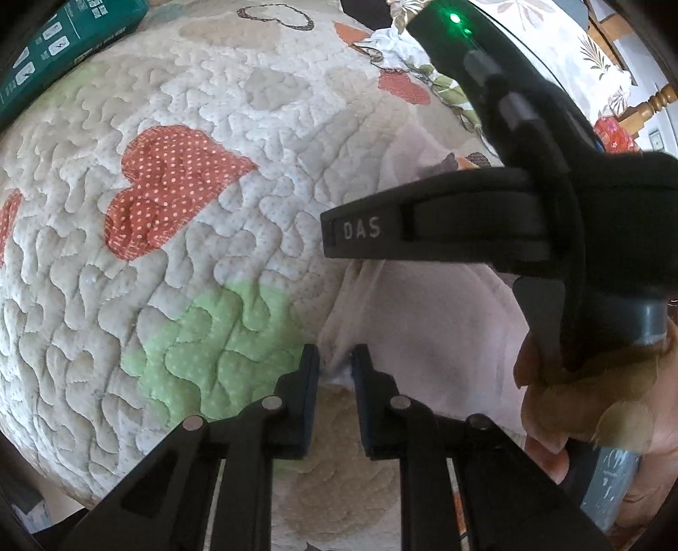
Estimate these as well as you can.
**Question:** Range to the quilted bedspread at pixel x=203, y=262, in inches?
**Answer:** Looks like 4.3 in.

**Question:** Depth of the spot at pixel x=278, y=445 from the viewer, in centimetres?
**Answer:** Depth: 6.3 cm.

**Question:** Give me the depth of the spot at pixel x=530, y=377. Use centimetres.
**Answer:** The spot at pixel x=530, y=377 sits about 7.3 cm away.

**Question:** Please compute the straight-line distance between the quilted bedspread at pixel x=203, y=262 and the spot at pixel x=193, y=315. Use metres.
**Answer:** Close to 0.025 m.

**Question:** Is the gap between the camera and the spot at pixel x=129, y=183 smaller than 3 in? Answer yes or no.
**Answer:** No

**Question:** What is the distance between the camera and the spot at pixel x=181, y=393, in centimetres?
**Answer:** 9.3 cm.

